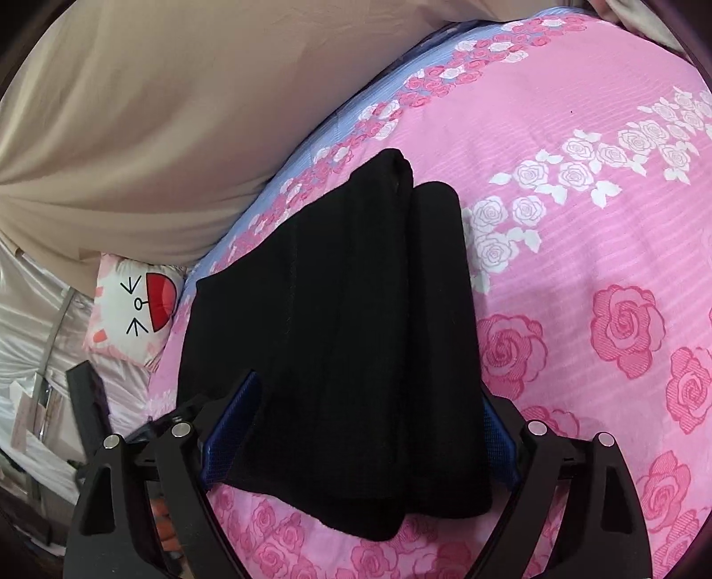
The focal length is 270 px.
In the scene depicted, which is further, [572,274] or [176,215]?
[176,215]

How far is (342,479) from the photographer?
0.088 metres

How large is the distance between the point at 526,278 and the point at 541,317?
0.067 feet

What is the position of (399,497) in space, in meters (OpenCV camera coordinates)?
(0.015, 0.071, 0.082)

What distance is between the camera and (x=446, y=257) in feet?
0.377

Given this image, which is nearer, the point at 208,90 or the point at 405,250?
the point at 405,250

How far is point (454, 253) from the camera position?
116 millimetres

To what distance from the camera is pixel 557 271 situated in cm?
9.9

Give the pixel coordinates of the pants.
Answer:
(337,320)

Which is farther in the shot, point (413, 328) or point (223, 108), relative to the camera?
point (223, 108)

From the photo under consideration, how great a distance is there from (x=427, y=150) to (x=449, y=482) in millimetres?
230

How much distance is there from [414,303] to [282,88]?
0.396 meters

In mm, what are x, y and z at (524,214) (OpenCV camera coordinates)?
(87, -46, 120)

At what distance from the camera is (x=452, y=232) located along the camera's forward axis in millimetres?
121

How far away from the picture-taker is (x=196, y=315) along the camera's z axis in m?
0.289

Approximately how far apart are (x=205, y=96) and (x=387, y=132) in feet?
0.934

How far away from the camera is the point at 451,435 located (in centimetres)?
8.2

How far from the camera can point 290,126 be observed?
0.387 meters
